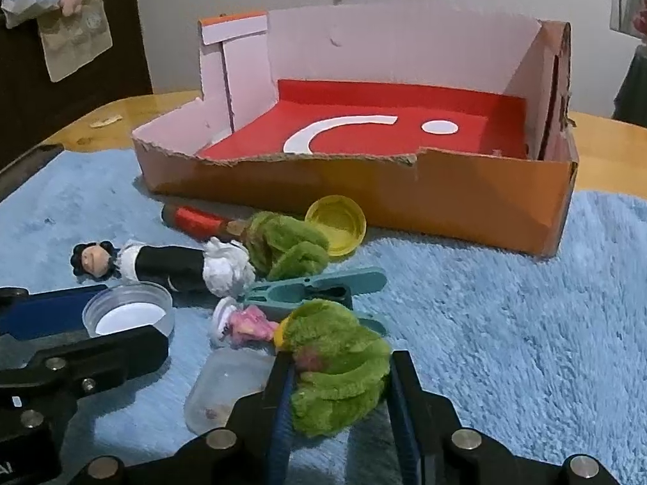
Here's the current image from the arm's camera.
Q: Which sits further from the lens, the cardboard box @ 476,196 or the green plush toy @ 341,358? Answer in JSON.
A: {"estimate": "cardboard box"}
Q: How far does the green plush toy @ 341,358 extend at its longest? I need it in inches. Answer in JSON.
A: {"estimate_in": 1.5}
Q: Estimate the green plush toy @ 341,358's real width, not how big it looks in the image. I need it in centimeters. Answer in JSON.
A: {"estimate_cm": 2.6}
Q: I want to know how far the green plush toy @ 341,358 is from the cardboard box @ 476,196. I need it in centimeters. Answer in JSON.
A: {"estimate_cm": 10.0}
